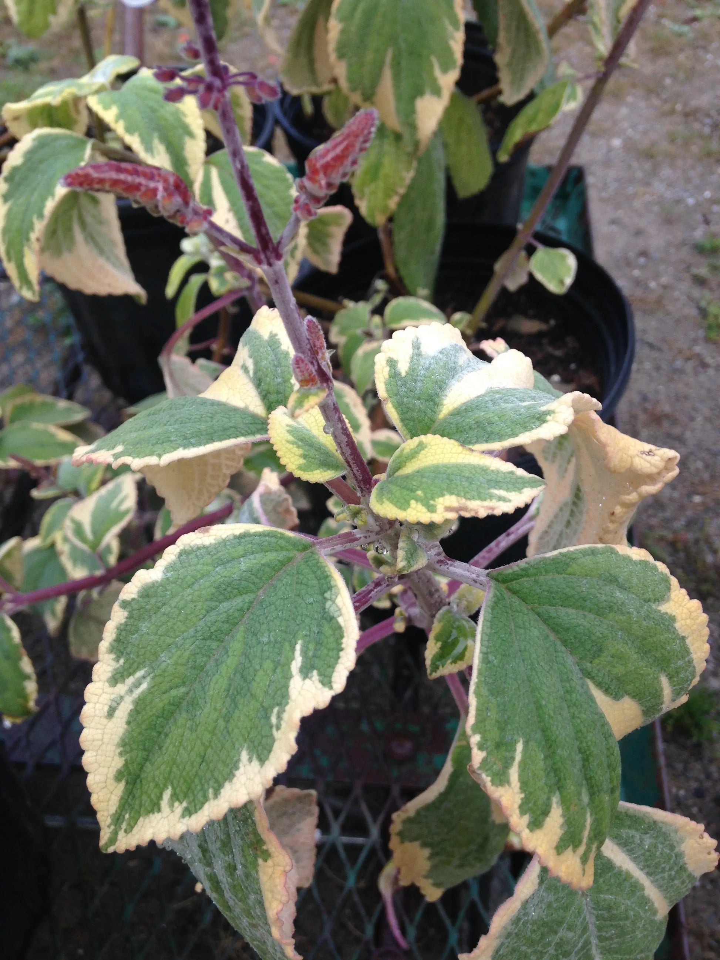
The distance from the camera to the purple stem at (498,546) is 0.393 m.
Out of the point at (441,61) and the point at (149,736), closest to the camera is the point at (149,736).
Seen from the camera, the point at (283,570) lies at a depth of 0.306 m.
